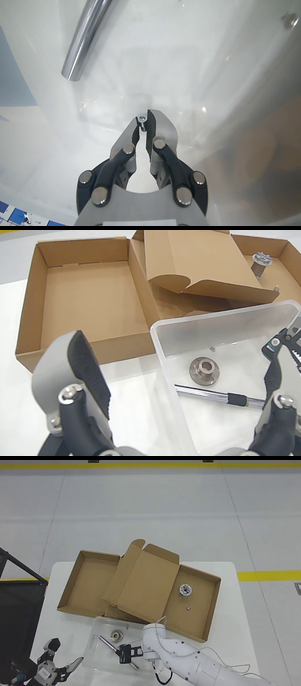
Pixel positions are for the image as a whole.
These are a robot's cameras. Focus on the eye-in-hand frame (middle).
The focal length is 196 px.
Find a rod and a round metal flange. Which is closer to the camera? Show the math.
Rod: at (215, 397), depth ≈ 33.5 cm
Round metal flange: at (203, 368), depth ≈ 37.4 cm
Depths: 33.5 < 37.4
Answer: rod
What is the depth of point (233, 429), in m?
0.323
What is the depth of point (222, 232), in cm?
57.3
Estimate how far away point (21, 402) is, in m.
0.305
